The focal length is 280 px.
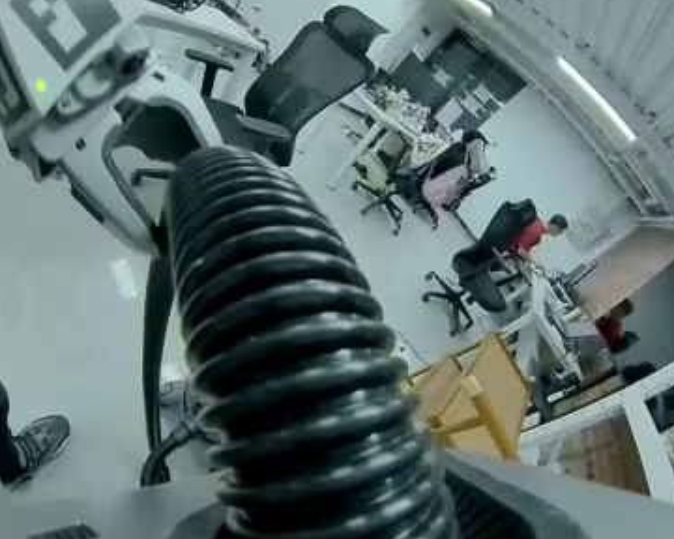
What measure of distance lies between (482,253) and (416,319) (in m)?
0.754

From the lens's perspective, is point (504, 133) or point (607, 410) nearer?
point (607, 410)

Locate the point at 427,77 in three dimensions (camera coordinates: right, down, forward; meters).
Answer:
(0.858, -2.002, 2.600)

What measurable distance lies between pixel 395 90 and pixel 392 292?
76.13 inches

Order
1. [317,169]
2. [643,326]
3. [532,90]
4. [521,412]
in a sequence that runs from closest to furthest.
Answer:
1. [521,412]
2. [643,326]
3. [317,169]
4. [532,90]

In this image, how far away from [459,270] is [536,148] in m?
3.535

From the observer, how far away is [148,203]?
50.22 inches

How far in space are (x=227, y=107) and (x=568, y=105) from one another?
480.7 centimetres

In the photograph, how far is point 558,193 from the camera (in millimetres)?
3756

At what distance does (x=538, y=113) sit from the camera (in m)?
3.802

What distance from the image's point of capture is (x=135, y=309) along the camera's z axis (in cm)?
96.1

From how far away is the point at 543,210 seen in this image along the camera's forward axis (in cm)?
391.9

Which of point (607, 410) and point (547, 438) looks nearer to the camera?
point (607, 410)

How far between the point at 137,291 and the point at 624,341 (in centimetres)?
211.8

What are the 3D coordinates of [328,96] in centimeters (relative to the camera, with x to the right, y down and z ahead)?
(-5.1, -73.6, 114.7)

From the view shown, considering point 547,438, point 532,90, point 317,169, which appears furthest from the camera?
point 532,90

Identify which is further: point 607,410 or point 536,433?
point 536,433

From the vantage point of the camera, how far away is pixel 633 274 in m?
2.021

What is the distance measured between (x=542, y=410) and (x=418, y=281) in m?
1.533

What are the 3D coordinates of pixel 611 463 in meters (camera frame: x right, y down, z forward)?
(1.243, 0.859, 0.744)

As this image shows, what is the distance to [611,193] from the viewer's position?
3253 mm

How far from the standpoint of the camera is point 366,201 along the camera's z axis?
283.3cm

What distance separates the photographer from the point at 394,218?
2759 mm
